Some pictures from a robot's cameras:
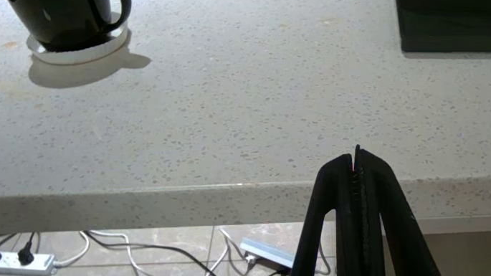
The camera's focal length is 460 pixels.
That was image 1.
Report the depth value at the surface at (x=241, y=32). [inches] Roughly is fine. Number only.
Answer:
20
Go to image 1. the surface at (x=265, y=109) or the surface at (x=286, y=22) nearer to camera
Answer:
surface at (x=265, y=109)
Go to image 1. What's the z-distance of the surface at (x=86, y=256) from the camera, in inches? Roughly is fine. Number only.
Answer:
55
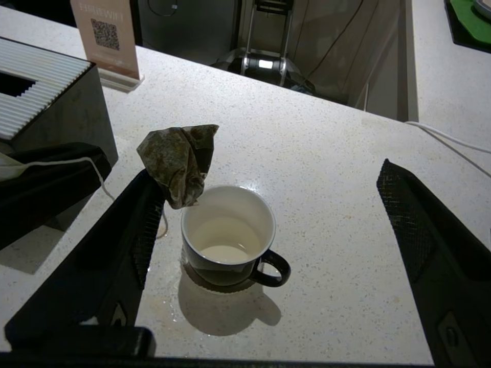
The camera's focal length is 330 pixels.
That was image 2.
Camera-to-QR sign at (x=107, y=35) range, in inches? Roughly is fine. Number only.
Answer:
20
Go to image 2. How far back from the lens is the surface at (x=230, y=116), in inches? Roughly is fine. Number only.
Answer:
22
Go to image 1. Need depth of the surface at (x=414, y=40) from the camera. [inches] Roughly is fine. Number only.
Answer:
17
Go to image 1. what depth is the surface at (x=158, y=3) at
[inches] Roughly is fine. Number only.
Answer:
23
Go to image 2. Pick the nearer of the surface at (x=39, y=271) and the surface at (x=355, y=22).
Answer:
surface at (x=39, y=271)
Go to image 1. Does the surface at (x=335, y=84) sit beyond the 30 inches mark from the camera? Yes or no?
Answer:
No.
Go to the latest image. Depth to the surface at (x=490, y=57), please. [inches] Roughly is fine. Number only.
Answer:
31
